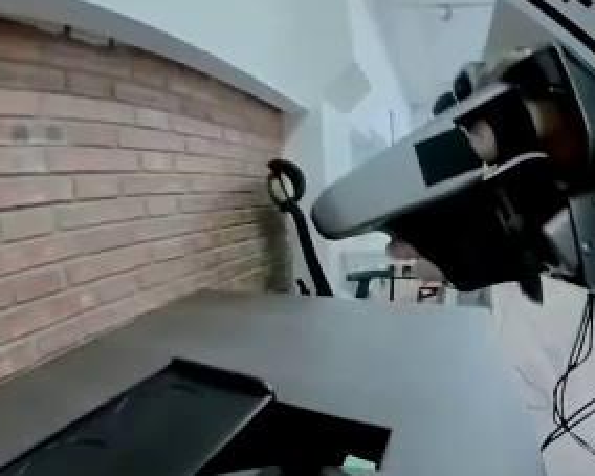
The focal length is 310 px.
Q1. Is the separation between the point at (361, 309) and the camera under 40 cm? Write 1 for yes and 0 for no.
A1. 0

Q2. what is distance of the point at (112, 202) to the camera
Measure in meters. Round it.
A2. 0.70 m

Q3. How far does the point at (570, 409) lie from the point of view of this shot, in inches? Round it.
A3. 51 in

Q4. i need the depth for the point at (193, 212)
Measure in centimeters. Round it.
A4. 96 cm

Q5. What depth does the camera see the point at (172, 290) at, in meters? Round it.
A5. 0.85 m

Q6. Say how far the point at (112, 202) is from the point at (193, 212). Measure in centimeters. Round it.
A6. 28 cm

